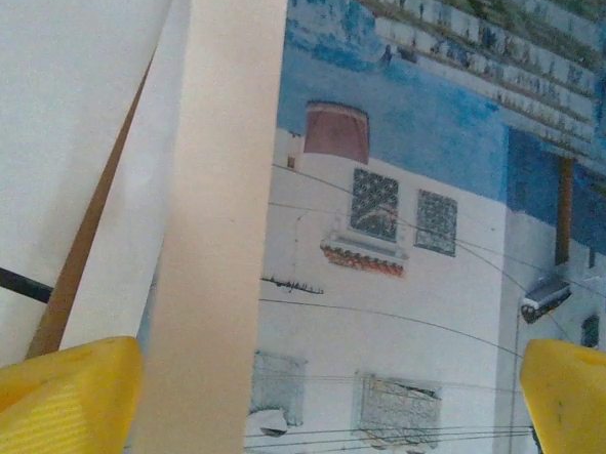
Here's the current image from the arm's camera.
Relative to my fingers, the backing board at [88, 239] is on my left.
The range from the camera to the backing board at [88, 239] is 104 mm.
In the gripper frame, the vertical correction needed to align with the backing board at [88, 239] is 19 mm up.
